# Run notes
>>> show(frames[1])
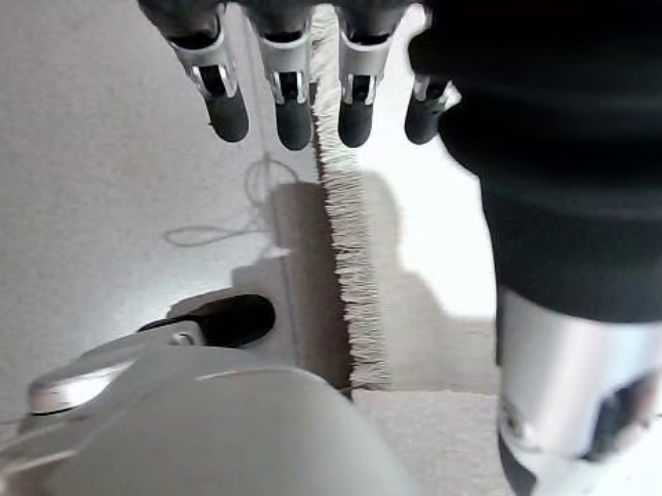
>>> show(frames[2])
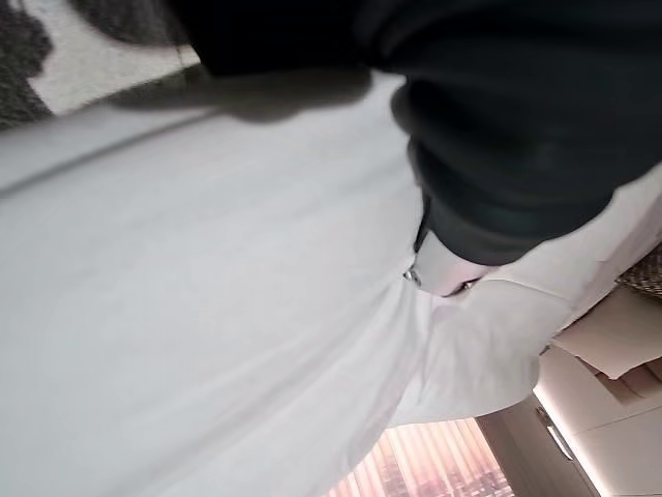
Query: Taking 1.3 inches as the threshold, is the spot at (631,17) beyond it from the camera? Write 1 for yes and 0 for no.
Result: 1
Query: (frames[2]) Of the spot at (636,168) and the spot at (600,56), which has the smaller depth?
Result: The nearer to the camera, of the spot at (636,168) and the spot at (600,56), is the spot at (600,56).
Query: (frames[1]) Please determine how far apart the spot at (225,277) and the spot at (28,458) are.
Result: The real-world distance between the spot at (225,277) and the spot at (28,458) is approximately 18.1 inches.
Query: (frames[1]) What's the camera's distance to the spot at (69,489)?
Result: The distance between the lens and the spot at (69,489) is 5.2 inches.
